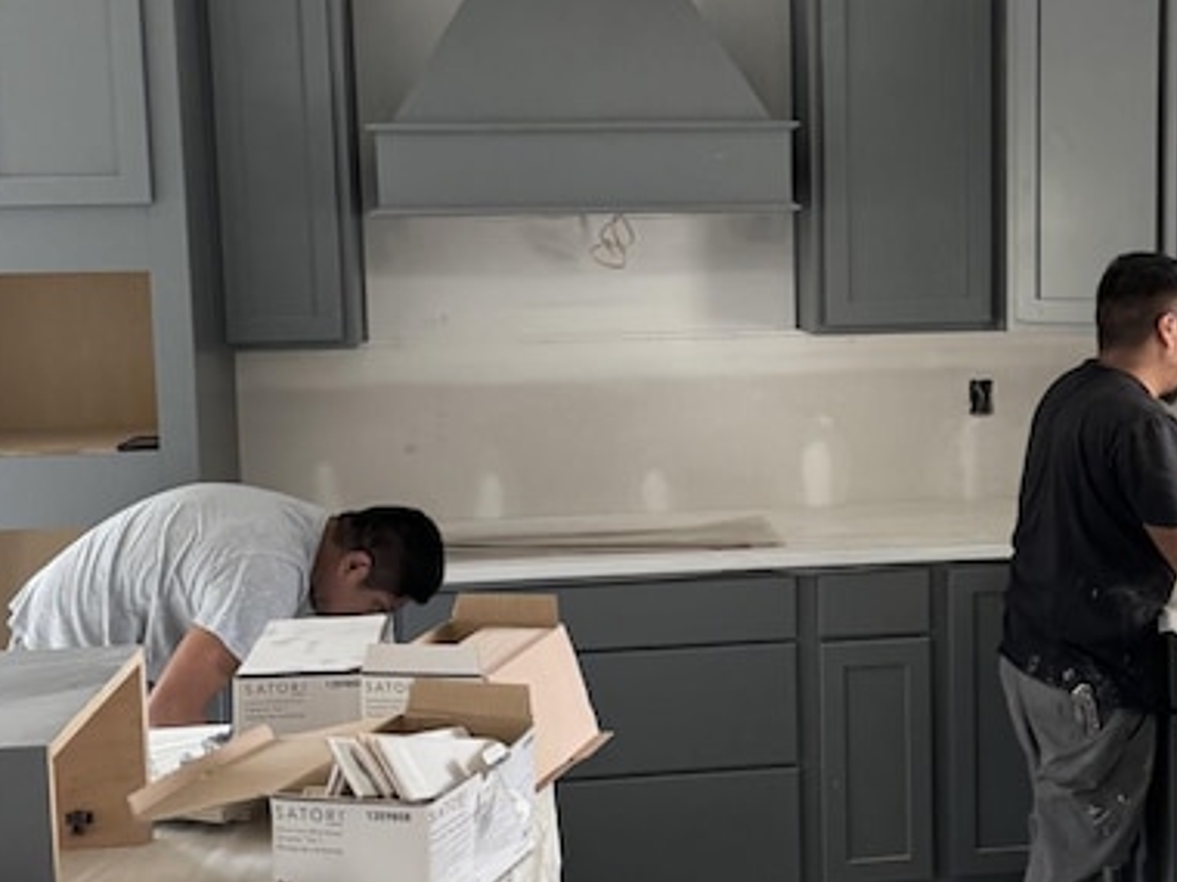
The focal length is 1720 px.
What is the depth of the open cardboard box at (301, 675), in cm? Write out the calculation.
Edge pixels: (230, 704), (391, 704)
Real size ≈ 20.7 cm
Size in the image = 391 - 230 = 161 px
Distance from the camera = focal length · real size / size in the image = 1720 · 20.7 / 161 = 221.1 cm
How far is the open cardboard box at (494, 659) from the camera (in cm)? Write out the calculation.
Edge pixels: (454, 600), (564, 776)
Real size ≈ 29.3 cm
Size in the image = √((564 - 454)² + (776 - 600)²) = 208 px
Distance from the camera = focal length · real size / size in the image = 1720 · 29.3 / 208 = 242.3 cm
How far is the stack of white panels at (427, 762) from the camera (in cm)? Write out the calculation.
Edge pixels: (331, 761), (504, 756)
Real size ≈ 18.3 cm
Size in the image = √((504 - 331)² + (761 - 756)²) = 173 px
Distance from the camera = focal length · real size / size in the image = 1720 · 18.3 / 173 = 181.9 cm
